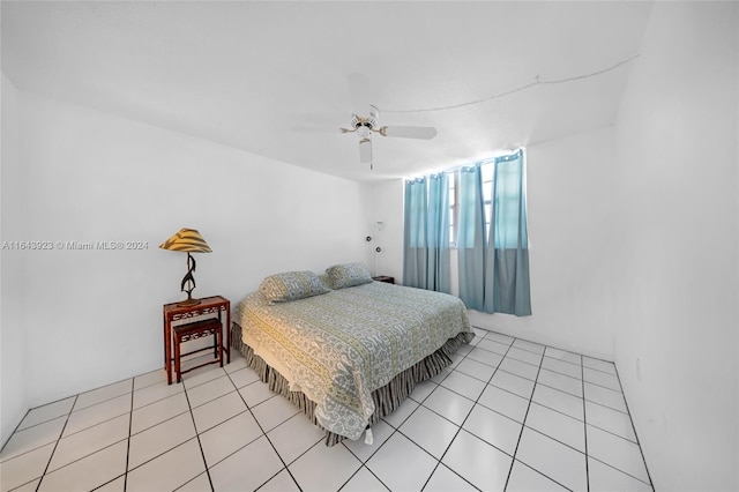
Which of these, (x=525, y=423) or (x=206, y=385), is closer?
(x=525, y=423)

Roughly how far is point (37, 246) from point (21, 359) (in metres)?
0.84

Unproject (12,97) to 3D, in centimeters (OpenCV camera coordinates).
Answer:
(-258, -107, 167)

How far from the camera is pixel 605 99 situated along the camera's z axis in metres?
1.89

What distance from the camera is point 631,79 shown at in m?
1.61

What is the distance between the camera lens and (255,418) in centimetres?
170

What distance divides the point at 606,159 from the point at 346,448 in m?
3.40

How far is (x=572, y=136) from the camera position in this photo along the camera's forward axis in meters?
2.48

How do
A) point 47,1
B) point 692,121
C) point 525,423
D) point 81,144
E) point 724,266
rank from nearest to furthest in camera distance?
point 724,266 < point 692,121 < point 47,1 < point 525,423 < point 81,144

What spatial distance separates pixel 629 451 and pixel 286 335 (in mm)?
2357

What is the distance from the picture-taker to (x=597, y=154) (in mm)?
2344

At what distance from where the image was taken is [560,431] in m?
1.55

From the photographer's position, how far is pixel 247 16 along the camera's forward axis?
118 cm

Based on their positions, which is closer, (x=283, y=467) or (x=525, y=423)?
(x=283, y=467)

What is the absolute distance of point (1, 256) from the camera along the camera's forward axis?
155 centimetres

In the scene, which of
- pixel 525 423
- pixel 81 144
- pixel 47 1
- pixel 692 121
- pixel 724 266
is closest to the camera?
pixel 724 266

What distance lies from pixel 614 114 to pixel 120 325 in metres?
4.94

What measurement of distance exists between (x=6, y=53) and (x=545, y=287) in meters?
4.77

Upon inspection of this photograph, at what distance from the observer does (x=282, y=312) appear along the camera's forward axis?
7.36ft

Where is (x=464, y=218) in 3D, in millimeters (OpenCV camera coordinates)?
(1346, -383, 3258)

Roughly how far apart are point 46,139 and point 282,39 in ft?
7.13

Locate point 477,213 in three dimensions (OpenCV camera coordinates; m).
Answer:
(1.45, -0.44, 3.09)

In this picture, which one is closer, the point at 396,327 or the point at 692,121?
the point at 692,121
